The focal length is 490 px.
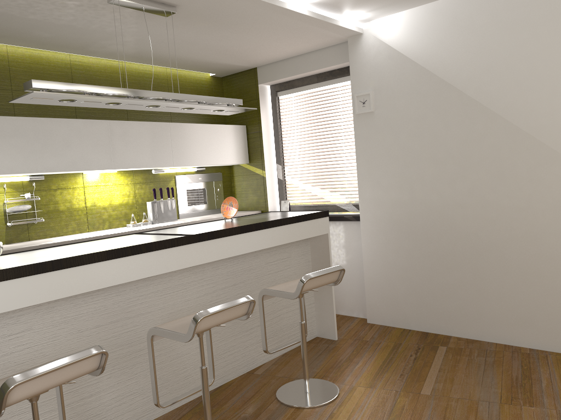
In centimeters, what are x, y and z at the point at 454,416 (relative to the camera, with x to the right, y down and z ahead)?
(100, 119, 279)

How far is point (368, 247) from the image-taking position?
4.53 metres

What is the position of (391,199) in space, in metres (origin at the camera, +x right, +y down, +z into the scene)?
(0.99, -0.09, 4.33)

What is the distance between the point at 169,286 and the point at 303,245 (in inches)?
56.3

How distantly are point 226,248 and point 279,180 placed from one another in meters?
2.36

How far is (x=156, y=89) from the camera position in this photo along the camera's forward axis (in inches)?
197

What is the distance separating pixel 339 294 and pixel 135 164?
93.0 inches

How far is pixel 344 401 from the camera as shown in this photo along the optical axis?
3080mm

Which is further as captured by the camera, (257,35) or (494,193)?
(257,35)

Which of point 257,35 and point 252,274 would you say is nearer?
point 252,274

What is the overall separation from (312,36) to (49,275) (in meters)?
3.04

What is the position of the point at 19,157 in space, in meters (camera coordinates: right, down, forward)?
(-1.97, -0.40, 3.67)

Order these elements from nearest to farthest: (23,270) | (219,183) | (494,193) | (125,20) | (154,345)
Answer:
1. (23,270)
2. (154,345)
3. (125,20)
4. (494,193)
5. (219,183)

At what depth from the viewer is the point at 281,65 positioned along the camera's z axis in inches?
201

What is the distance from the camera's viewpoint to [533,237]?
360 cm

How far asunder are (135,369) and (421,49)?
10.7 feet

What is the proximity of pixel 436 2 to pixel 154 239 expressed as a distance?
2.87 metres

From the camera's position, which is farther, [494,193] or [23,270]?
[494,193]

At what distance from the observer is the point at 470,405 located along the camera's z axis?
2.90m

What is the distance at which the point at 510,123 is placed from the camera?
3.62m

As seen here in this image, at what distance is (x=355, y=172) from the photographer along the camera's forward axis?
16.0 feet

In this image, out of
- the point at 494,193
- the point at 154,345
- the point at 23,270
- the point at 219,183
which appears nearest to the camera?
the point at 23,270

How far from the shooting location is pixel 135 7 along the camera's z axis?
10.4 feet
